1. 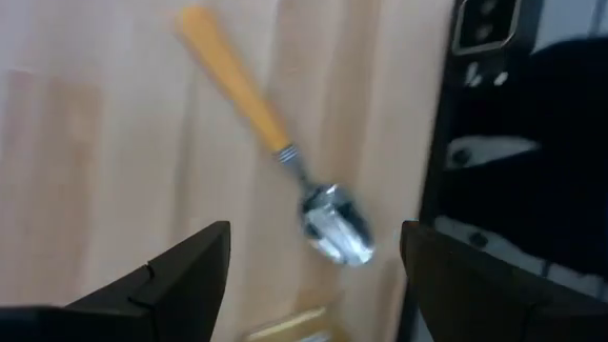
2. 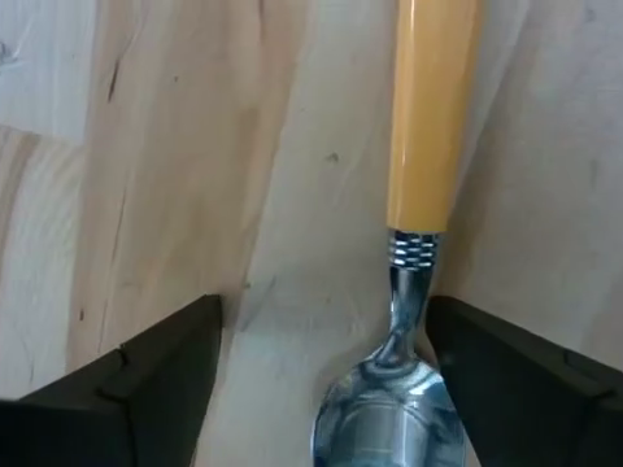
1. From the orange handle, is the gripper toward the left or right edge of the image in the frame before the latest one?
right
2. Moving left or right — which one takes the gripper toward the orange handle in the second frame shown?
right
